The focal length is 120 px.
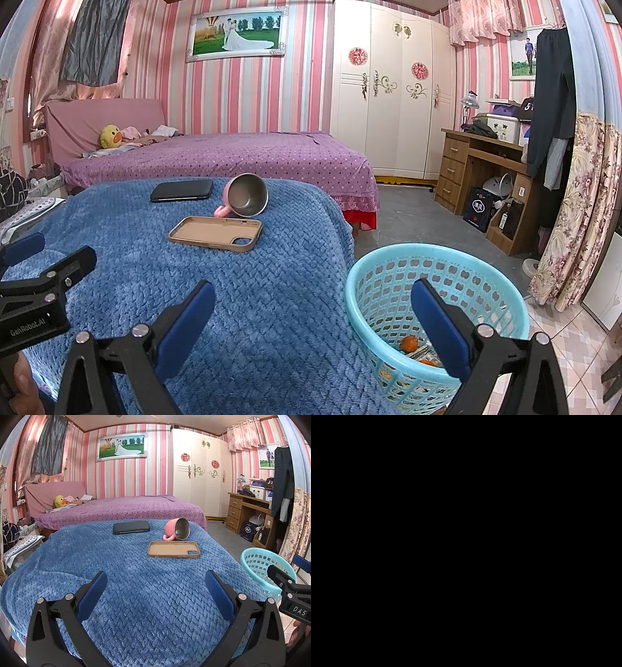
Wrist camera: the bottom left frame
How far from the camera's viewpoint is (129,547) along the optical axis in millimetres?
364

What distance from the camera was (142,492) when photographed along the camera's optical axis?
9.454 feet

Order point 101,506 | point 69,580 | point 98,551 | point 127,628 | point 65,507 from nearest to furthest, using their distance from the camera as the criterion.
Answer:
point 127,628 → point 69,580 → point 98,551 → point 101,506 → point 65,507

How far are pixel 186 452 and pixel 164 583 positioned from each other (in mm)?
2721

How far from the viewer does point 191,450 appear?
6.583 feet

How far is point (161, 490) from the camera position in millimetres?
2901

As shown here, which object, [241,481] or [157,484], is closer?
[241,481]

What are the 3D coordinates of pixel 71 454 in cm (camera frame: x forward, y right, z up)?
(173.3, -196.1, 195.4)

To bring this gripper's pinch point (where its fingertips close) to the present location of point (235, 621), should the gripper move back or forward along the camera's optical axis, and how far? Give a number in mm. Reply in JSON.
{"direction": "back", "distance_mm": 90}

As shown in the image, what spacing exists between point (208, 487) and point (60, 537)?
2.784m

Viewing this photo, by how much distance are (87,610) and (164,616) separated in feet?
0.459

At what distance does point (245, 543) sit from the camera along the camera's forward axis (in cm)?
151.3

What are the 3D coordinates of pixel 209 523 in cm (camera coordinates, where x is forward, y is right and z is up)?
(241.5, 118.1, 32.4)

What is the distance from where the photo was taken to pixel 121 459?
97.02 inches

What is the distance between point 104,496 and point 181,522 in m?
2.952

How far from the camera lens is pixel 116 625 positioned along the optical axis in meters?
0.141

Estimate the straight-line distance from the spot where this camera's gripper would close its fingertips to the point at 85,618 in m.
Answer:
0.090

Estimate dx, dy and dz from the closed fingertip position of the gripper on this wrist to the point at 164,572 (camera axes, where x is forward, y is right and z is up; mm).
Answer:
(132, 21, -42)

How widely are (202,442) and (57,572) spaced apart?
3.148 metres

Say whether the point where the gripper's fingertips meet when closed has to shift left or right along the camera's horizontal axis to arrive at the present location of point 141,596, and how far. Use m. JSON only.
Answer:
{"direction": "left", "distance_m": 0.025}

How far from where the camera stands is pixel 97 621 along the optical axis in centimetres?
14.0

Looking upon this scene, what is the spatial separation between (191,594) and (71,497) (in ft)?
8.493

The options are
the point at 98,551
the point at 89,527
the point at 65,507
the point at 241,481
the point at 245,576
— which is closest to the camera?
the point at 245,576

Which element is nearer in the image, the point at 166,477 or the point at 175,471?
the point at 175,471

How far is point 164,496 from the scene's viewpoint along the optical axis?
7.757 feet

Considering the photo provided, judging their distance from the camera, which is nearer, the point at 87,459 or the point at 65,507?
the point at 65,507

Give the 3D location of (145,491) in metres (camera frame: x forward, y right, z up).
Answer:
(2.879, -0.247, 1.177)
